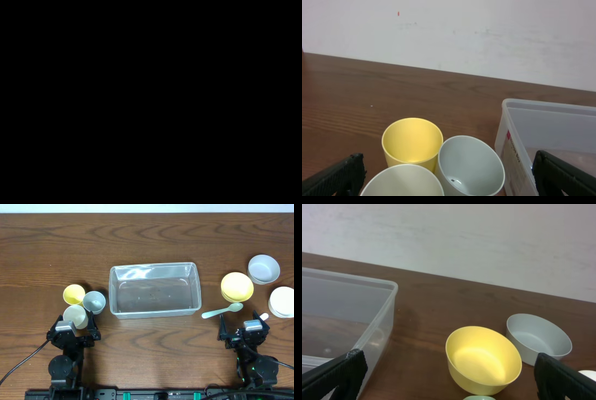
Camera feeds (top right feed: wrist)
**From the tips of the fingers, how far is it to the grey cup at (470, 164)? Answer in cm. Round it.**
17cm

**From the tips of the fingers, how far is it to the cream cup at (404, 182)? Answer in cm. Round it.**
12cm

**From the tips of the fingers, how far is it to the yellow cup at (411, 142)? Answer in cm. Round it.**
18cm

